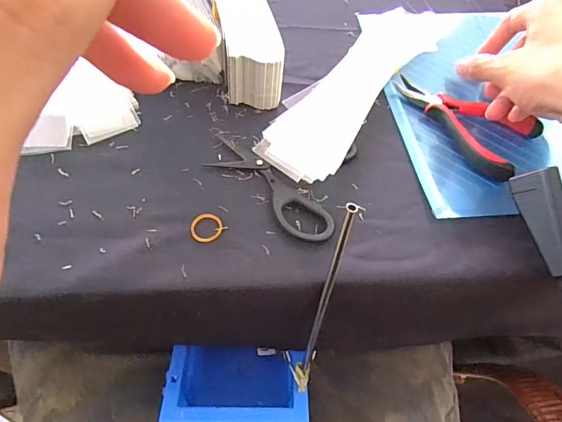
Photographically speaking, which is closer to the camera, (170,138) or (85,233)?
(85,233)

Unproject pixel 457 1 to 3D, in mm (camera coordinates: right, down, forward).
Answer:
(191, -227, 448)

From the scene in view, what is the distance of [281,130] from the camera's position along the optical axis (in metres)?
0.316

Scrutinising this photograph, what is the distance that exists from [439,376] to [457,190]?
0.760ft

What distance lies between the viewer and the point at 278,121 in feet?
1.069

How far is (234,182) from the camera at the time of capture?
303 millimetres

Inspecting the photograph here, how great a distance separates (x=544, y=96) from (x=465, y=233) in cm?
10.2

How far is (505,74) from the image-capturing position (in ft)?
0.984

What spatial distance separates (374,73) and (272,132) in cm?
12.2

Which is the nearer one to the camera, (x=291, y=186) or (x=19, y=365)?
(x=291, y=186)

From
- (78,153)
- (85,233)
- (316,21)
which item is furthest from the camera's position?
(316,21)

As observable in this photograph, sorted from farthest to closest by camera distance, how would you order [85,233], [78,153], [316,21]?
[316,21] > [78,153] > [85,233]

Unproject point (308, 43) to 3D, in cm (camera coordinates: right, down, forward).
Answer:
(2.6, -15.8, 39.0)

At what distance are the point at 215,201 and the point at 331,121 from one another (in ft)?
0.371

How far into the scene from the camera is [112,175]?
0.988ft

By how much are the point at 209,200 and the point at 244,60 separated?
0.352 ft

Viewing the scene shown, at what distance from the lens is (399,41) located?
391 mm

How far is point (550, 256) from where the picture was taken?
254mm

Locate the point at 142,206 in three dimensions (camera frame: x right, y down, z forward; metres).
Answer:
(-0.096, -0.003, 0.288)

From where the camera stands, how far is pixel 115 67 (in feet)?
0.339

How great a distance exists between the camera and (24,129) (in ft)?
0.205

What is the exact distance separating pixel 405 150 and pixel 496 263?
4.23 inches

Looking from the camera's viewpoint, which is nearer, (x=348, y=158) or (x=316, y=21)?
(x=348, y=158)
